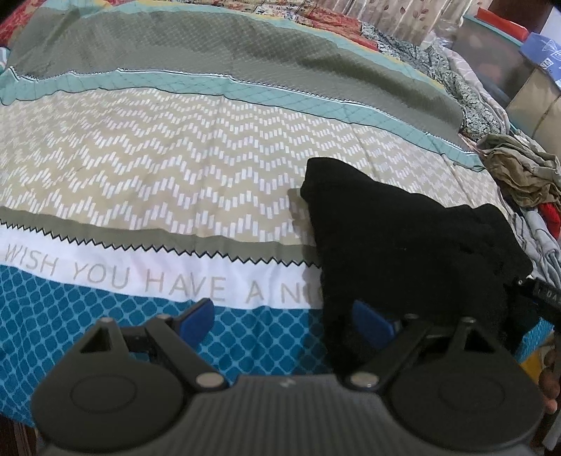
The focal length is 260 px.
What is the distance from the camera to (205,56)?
0.423 metres

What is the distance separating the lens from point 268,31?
44.1 centimetres

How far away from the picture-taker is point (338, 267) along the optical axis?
0.194m

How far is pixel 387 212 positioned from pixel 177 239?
17.7 centimetres

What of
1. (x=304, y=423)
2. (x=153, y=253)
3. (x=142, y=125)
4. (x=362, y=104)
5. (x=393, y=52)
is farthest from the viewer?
(x=393, y=52)

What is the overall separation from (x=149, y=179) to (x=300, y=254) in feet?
0.538

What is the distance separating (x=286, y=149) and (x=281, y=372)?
25.8 cm

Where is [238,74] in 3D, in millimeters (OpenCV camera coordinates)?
(-94, -323, 421)

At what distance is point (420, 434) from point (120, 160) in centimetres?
30.8

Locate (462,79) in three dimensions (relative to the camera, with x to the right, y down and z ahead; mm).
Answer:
(679, -640, 704)

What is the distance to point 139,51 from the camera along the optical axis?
0.373 metres

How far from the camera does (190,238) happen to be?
0.208 meters

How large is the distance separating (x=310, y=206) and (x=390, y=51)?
2.516 ft

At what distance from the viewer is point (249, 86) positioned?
398 mm

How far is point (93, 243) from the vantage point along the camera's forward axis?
6.84 inches

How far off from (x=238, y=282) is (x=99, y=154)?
0.213 meters

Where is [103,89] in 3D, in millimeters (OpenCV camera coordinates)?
(-301, -249, 292)

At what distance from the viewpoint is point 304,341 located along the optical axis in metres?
0.186

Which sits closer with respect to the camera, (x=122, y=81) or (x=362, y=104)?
(x=122, y=81)

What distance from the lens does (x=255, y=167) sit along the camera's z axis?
0.280 m

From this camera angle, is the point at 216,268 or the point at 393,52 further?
the point at 393,52

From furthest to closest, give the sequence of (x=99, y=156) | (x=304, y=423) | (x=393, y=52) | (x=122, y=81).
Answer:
(x=393, y=52) → (x=122, y=81) → (x=99, y=156) → (x=304, y=423)

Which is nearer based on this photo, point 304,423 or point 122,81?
point 304,423
